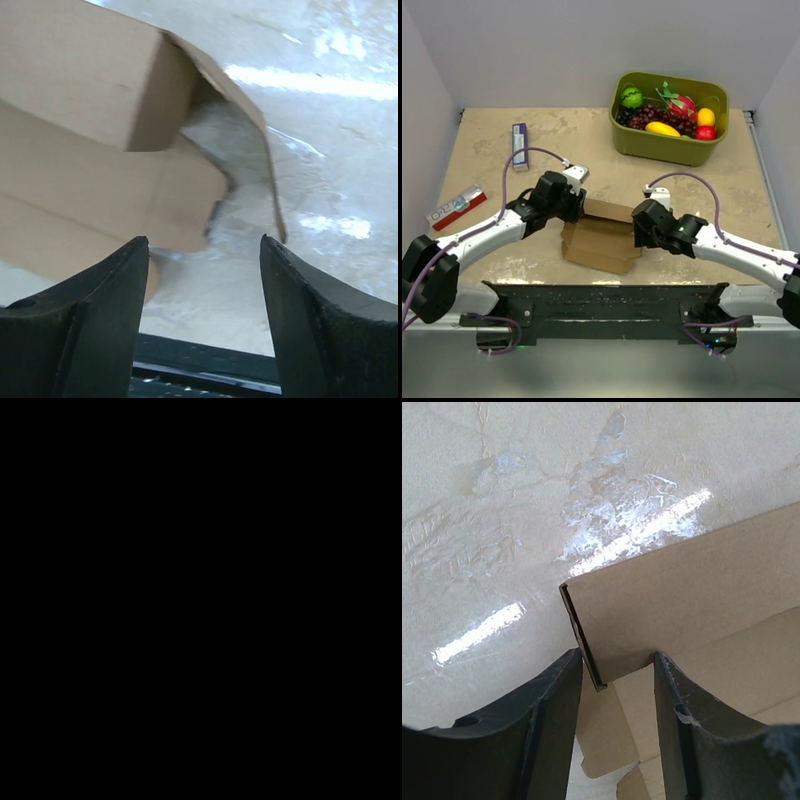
[INFO] axial distance tip to the paper box seen at [738, 568]: 28 mm
[INFO] the paper box seen at [738, 568] L-R distance from jaws: right by 55 mm
